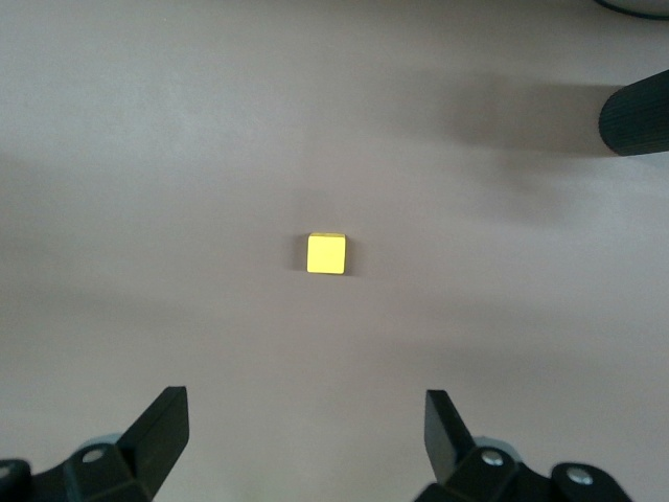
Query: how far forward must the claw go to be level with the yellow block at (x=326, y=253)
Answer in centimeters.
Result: To be level with the yellow block at (x=326, y=253), the gripper must still advance 38.3 centimeters.
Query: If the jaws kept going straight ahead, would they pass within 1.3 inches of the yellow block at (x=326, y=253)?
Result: Yes
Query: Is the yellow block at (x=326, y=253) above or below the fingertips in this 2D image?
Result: The yellow block at (x=326, y=253) appears above the fingertips in the 2D image.
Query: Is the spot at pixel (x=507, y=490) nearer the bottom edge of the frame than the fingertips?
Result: Yes.
